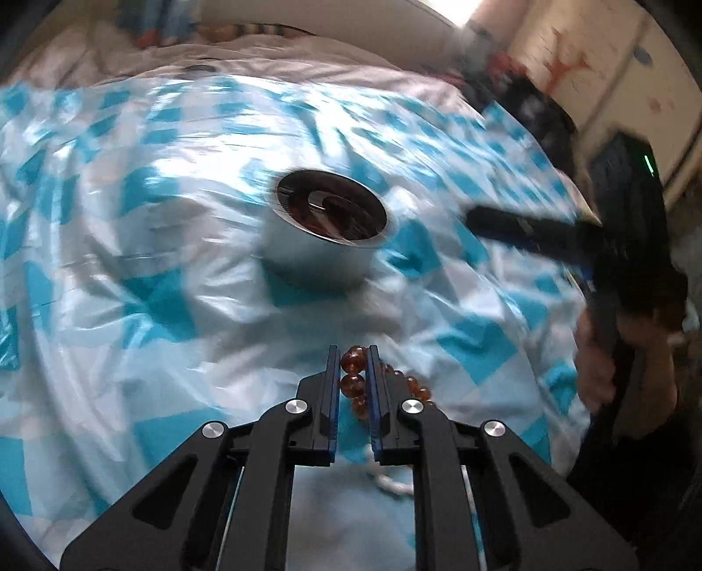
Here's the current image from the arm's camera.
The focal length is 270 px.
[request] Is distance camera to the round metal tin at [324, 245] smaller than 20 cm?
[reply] yes
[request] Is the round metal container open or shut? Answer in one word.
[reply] Open
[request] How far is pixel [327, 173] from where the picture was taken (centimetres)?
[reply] 22.2
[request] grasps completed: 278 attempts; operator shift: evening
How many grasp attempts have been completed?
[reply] 278 attempts
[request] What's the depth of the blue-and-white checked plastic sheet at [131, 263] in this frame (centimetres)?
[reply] 14.4
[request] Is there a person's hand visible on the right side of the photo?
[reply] Yes, a hand is visible on the right, holding a dark device.
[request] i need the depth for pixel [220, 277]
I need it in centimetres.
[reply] 16.8
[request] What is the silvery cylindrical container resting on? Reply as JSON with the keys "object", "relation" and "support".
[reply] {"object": "silvery cylindrical container", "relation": "on", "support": "blue-and-white checked sheet"}
